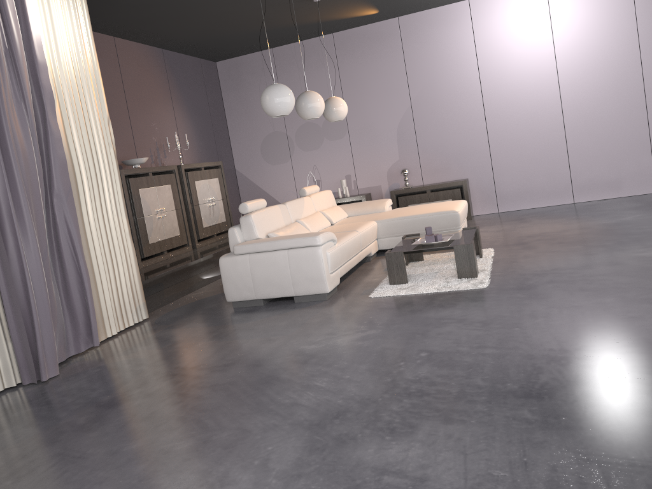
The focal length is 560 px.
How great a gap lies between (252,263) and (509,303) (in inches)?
81.1

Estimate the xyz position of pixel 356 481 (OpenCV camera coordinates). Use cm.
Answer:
(10, 88, 188)

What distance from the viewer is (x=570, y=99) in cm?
757

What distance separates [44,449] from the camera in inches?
100

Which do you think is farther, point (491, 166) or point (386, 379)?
point (491, 166)

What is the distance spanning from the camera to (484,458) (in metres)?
1.89

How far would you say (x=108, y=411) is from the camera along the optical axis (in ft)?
9.49

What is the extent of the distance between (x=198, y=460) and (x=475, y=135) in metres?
6.71

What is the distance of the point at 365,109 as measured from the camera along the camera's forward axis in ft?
27.7

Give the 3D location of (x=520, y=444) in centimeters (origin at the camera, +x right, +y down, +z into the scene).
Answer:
(67, 78, 194)

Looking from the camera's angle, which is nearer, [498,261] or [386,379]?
[386,379]

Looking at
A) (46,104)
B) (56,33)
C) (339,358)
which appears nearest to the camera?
(339,358)

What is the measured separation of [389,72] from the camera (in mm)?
8260

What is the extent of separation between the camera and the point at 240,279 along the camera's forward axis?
4676 mm

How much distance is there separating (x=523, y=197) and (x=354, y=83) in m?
2.94

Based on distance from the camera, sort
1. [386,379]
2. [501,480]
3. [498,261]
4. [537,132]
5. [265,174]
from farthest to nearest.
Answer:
[265,174]
[537,132]
[498,261]
[386,379]
[501,480]

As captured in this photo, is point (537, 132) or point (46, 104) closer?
point (46, 104)

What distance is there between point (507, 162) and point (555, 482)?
6.68 metres

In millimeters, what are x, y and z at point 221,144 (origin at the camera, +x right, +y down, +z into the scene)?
(-1656, -1145, 8917)

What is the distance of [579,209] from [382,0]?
3.61 m

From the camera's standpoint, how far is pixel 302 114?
577cm

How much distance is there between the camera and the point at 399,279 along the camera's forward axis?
4567 mm

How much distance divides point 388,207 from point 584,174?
2.91 metres
